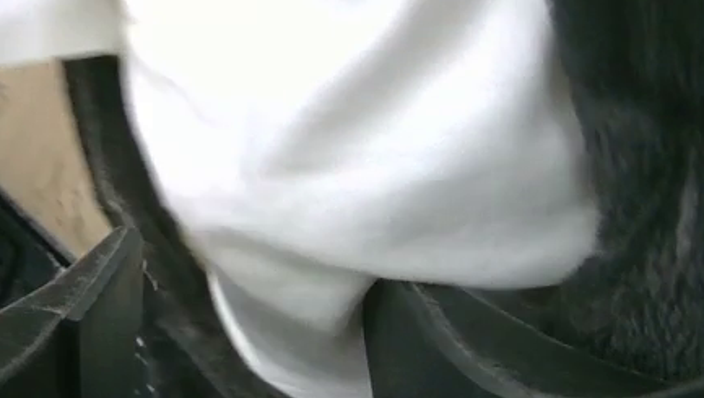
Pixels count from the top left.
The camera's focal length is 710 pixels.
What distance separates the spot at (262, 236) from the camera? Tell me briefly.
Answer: 11.8 centimetres, roughly.
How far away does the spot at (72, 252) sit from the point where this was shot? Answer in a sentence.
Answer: The spot at (72, 252) sits about 46.1 centimetres away.
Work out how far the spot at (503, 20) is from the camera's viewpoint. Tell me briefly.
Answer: Close to 9.8 centimetres.
